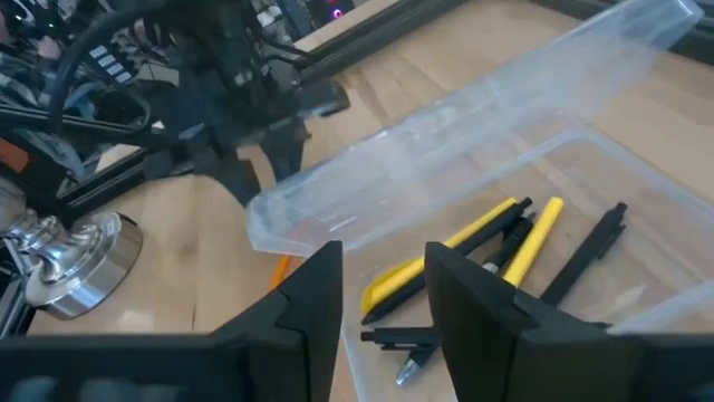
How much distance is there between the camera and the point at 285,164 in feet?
0.985

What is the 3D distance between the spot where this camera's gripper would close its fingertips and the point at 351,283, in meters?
0.188

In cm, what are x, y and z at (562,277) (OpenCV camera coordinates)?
(12.7, 4.7, 22.3)

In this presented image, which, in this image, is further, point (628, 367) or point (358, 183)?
point (358, 183)

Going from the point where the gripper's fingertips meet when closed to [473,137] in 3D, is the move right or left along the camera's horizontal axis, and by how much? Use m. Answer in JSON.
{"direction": "right", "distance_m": 0.037}

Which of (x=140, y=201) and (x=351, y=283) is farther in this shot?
(x=140, y=201)

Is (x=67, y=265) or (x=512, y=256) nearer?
(x=512, y=256)

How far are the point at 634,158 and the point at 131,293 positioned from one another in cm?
48.9

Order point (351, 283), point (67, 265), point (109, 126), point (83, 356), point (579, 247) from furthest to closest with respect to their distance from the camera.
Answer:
point (109, 126)
point (67, 265)
point (351, 283)
point (579, 247)
point (83, 356)

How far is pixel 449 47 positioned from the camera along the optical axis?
0.466 m

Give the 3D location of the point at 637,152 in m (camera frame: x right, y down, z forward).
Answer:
(0.209, -0.037, 0.268)

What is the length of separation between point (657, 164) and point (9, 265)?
30.85 inches

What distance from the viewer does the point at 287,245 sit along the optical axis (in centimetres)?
17.4

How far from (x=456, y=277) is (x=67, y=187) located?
73.8 cm

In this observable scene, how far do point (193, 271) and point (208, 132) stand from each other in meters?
0.172

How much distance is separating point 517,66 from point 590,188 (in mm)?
163

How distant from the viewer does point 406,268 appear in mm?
266

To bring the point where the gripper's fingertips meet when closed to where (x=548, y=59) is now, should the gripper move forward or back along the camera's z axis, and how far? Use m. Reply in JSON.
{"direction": "forward", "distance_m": 0.040}

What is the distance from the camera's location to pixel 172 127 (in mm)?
267

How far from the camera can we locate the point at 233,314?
1.039ft

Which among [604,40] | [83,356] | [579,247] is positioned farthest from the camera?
[579,247]

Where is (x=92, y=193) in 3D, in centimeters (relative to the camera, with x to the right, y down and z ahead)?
(-42.0, -1.3, 56.6)

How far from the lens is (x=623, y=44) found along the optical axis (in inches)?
6.02

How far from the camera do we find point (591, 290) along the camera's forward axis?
218 millimetres

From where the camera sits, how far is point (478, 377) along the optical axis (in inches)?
2.89

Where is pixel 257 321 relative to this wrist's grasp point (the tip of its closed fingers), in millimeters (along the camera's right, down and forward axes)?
(-27, 1, -49)

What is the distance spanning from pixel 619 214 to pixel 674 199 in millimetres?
38
